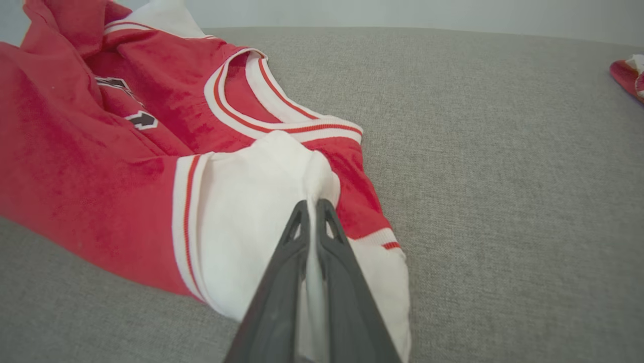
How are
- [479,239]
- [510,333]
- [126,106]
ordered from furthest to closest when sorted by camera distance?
[126,106] → [479,239] → [510,333]

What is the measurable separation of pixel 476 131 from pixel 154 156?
201mm

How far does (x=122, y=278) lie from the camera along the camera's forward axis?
0.132 metres

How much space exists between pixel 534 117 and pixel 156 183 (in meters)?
0.245

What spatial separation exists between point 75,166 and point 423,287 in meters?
0.195

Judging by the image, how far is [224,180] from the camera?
12.9 centimetres

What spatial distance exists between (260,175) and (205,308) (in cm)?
7.1

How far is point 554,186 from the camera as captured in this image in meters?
0.134

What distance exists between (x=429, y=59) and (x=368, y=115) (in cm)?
10.5

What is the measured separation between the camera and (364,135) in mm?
168

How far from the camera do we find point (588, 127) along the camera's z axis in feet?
0.518

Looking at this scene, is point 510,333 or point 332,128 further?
point 332,128

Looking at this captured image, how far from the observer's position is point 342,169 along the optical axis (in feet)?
0.465

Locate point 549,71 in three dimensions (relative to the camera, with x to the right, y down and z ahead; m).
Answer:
(0.195, -0.111, 0.202)

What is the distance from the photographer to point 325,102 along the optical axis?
193 mm

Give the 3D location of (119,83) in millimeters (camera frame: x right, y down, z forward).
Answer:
(-151, -87, 176)

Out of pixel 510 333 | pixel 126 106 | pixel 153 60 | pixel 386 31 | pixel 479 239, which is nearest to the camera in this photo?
pixel 510 333

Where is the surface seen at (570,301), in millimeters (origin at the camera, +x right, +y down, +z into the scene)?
(110, 45, 104)

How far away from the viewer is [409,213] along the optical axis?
13.4 cm

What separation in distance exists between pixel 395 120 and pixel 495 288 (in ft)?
0.393

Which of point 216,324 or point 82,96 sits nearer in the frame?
point 216,324

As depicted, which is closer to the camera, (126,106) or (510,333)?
(510,333)

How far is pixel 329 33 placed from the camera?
0.937ft
